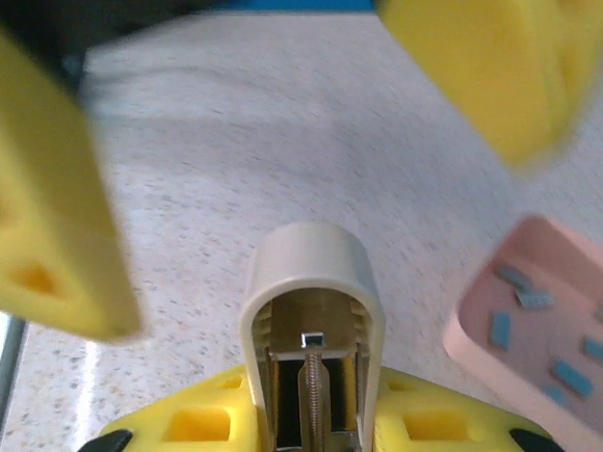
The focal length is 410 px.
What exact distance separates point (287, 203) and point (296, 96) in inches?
6.06

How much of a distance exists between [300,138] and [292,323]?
0.344 m

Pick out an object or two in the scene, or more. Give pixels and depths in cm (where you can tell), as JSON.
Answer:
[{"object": "tray", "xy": [465, 329]}, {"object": "stapler", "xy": [311, 283], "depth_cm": 5.8}]

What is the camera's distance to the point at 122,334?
0.198 feet

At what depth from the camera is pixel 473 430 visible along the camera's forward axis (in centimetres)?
6.2

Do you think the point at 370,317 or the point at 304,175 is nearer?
the point at 370,317

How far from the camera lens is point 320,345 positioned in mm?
68

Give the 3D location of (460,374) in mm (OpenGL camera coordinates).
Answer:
(105, -99, -264)

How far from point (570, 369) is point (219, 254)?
25.8cm

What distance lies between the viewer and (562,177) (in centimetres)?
39.0

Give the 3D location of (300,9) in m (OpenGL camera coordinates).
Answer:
(-0.001, 0.309, -0.586)

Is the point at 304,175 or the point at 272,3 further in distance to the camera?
the point at 272,3

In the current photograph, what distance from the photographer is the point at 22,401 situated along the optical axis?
0.787 feet

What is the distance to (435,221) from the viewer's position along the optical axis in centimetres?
34.4

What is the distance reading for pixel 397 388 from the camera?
7.7 centimetres

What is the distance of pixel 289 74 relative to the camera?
467 millimetres

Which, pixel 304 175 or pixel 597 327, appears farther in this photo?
pixel 304 175
